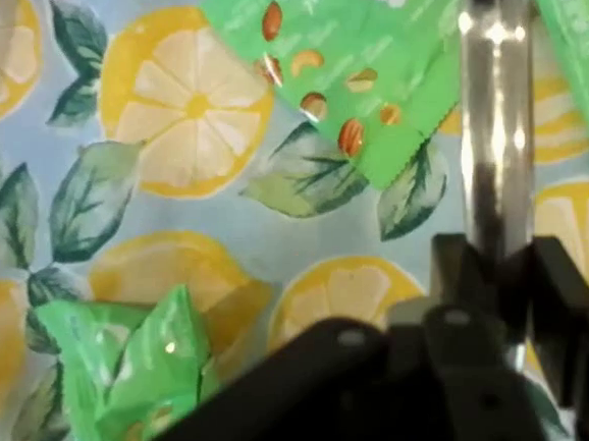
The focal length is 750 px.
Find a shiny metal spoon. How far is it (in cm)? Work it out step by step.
Pixel: (497, 87)
Opposite edges: (461, 91), (533, 91)
Span in the image = 533 - 461 = 72 px
True span ~ 1.5 cm
Depth = focal length * true span / span in the image = 750 * 1.5 / 72 = 15.6 cm
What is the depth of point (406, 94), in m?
0.284
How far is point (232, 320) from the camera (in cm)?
30.0
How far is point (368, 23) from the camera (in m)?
0.275
